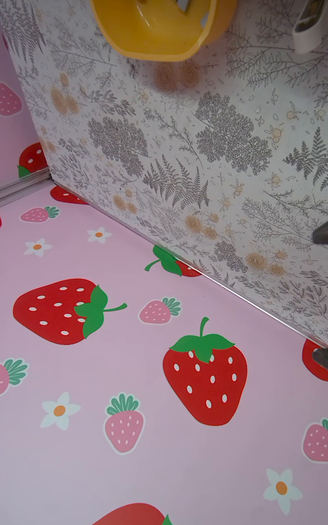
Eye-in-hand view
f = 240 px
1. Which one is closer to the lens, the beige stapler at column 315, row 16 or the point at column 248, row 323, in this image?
beige stapler at column 315, row 16
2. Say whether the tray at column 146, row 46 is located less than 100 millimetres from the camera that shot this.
Nope.
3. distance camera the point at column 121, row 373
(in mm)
476
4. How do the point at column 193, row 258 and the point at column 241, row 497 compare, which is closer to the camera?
point at column 241, row 497
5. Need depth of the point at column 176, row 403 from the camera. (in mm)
442
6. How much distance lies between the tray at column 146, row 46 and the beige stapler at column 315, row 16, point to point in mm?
194
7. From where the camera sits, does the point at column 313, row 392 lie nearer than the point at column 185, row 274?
Yep.
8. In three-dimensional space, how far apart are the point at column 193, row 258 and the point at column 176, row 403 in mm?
329
